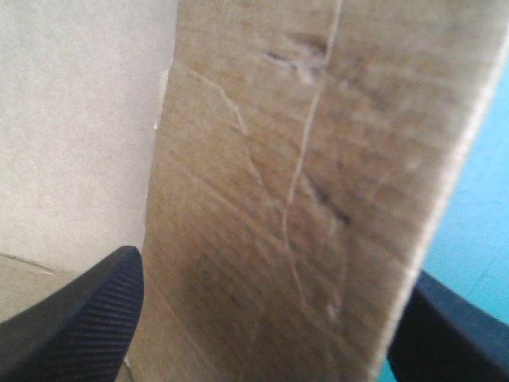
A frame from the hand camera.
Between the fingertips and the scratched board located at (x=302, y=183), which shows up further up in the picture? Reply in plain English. In the picture, the scratched board located at (x=302, y=183) appears further up.
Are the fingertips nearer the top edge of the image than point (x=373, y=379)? Yes.
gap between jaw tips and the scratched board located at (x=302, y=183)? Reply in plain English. The distance from the fingertips to the scratched board located at (x=302, y=183) is 5.0 cm.
